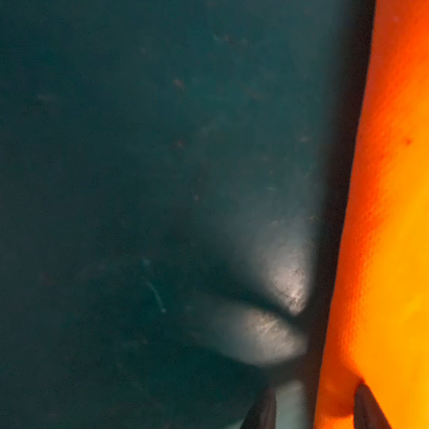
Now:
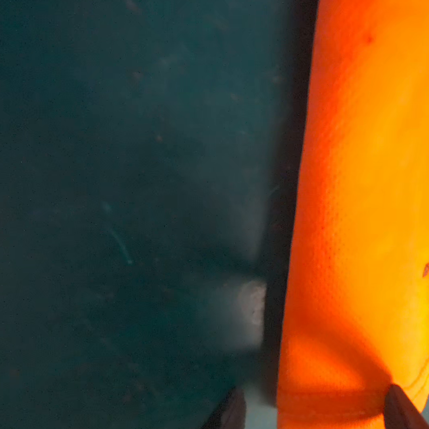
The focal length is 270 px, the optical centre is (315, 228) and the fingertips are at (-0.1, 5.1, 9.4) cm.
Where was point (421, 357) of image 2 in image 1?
out of view
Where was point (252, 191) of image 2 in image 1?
[279, 240]
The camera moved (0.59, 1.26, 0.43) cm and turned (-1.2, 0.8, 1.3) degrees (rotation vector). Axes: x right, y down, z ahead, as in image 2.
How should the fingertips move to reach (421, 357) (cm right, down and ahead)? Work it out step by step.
In image 1: out of view, so can't triangulate
Estimated depth ≈ 11.1 cm
Right of the camera ≈ 4.4 cm
Down from the camera ≈ 4.9 cm
Offset = (right, down, depth) − fingertips = (4.4, 4.9, 11.1) − (-0.1, 5.1, 9.4) = (4.5, -0.2, 1.7) cm
Is that point where the fingertips would close? no
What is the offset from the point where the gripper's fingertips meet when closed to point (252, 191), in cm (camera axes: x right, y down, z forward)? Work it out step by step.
In image 1: (279, 240)
Lens distortion: small
Corrected for the turn = (279, 240) rotated by (1.2, -0.8, -1.3) degrees = (275, 235)
Shift in y = 235 − 191 = 44 px
Pixels from centre = 235 − 228 = 7 px
Depth = (focal length × move down − pixels from centre × move ahead) / shift = (270 × 1.26 − 7 × 0.43) / 44 = (340.2 − 3.01) / 44 = 337.19 / 44 = 7.7 cm
Right of the camera = (x − centre x) × depth / focal length = (252 − 315) × 7.7 / 270 = -1.8 cm
Down from the camera = (y − centre y) × depth / focal length = (191 − 228) × 7.7 / 270 = -1.1 cm
Offset = (right, down, depth) − fingertips = (-1.8, -1.1, 7.7) − (-0.1, 5.1, 9.4) = (-1.7, -6.2, -1.7) cm
Is that point where the fingertips would close? no
